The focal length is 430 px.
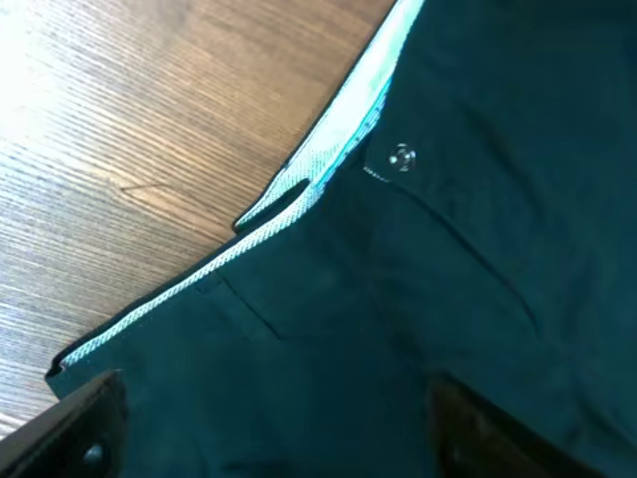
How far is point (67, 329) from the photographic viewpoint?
0.205 m

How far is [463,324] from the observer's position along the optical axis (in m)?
0.277

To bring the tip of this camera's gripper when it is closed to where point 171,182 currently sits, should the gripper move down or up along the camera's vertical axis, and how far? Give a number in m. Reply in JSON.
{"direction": "up", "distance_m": 0.063}

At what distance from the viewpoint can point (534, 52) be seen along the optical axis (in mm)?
269

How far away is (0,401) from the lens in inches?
7.81

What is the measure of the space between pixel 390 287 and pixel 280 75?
13.4 centimetres

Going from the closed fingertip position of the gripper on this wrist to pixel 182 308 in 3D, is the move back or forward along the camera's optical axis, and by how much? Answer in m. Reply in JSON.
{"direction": "forward", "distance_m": 0.116}

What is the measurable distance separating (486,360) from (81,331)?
242 mm

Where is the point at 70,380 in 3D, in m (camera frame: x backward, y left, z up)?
(-0.195, 0.119, -0.068)

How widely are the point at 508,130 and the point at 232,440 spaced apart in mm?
240

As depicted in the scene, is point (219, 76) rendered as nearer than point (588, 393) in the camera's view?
Yes

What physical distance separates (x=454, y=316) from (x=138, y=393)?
18.7 cm

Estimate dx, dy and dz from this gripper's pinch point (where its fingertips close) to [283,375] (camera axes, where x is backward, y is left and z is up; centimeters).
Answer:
(-14.2, 1.0, -4.1)

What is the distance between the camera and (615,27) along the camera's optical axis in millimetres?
285

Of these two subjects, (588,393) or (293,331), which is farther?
(588,393)

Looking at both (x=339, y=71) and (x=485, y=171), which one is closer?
(x=339, y=71)

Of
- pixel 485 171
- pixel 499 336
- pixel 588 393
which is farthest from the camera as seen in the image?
pixel 588 393

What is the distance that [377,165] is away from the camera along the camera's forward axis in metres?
0.243

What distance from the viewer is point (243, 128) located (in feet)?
0.731

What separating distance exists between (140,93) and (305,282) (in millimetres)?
128

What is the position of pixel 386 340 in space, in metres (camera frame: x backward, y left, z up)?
(-0.260, -0.040, -0.060)

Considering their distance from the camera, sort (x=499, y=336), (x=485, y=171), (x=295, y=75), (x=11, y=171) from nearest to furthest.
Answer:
(x=11, y=171), (x=295, y=75), (x=485, y=171), (x=499, y=336)

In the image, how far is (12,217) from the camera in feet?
0.627

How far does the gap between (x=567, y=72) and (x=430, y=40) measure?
97mm

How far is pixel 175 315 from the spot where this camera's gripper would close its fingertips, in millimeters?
130

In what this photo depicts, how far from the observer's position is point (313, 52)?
23.0 centimetres

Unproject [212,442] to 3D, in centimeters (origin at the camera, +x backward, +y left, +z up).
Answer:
(-22.4, 5.6, -10.8)
